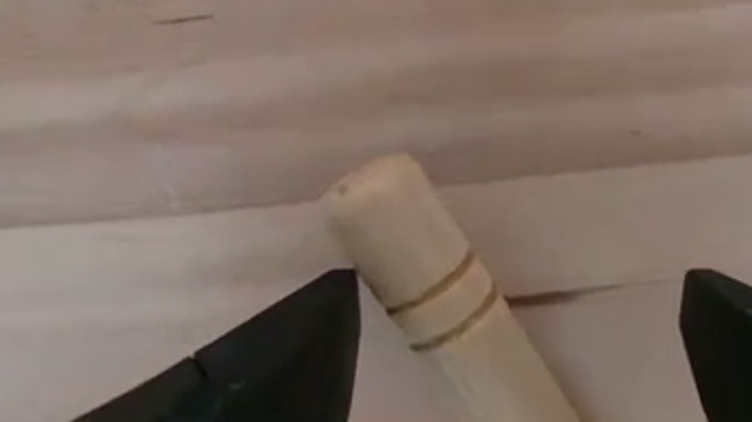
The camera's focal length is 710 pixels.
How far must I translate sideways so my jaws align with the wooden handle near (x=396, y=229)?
2.0 cm left
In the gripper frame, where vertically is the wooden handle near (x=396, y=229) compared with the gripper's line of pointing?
1.3 cm up
